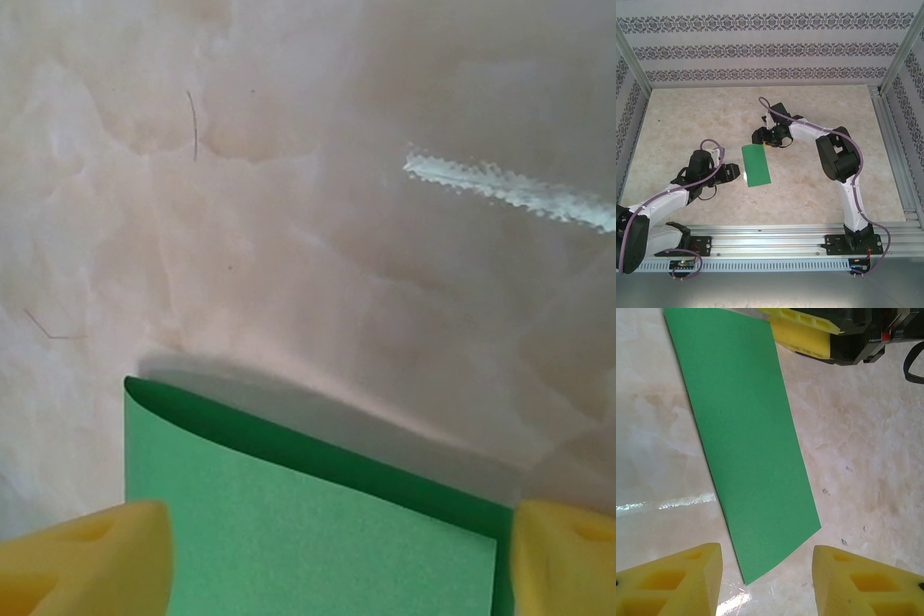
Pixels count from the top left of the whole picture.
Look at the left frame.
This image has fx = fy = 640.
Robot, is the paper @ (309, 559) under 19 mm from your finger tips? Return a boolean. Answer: false
